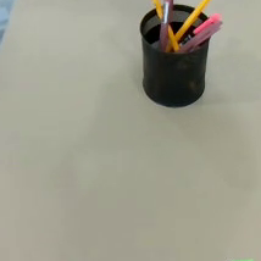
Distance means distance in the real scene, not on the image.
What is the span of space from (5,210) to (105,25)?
313mm

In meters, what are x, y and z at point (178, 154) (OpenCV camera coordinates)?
(0.057, 0.028, 0.522)

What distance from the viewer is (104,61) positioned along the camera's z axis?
23.91 inches

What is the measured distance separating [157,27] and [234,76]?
0.131 meters

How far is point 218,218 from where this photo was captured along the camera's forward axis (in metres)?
0.475

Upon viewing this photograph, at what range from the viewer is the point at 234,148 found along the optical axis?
1.719 feet

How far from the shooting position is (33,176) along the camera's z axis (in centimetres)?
51.5

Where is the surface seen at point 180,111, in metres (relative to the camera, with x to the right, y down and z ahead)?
(0.062, -0.024, 0.556)

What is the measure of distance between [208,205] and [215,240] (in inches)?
1.67

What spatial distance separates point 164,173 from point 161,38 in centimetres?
15.6

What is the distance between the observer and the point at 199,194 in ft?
1.618

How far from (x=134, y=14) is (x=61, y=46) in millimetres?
124

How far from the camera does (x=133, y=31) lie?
639 mm

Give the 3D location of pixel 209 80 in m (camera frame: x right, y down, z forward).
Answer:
(0.105, -0.066, 0.580)

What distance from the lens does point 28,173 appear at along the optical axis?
517 millimetres

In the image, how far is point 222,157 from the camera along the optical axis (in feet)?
1.695

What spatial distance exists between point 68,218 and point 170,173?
0.416 feet

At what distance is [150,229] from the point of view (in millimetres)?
472

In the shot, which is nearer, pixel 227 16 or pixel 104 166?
pixel 104 166
